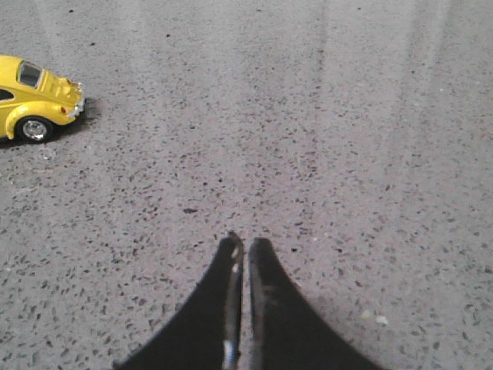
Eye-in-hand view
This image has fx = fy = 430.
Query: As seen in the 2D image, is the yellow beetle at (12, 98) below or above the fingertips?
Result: The yellow beetle at (12, 98) appears above the fingertips in the 2D image.
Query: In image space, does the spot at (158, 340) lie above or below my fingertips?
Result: In the picture, the spot at (158, 340) is below the fingertips.
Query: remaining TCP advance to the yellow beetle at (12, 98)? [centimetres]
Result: I'd say 12.4 cm.
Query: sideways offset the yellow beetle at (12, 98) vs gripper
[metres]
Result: Best guess: 0.120 m to the left.
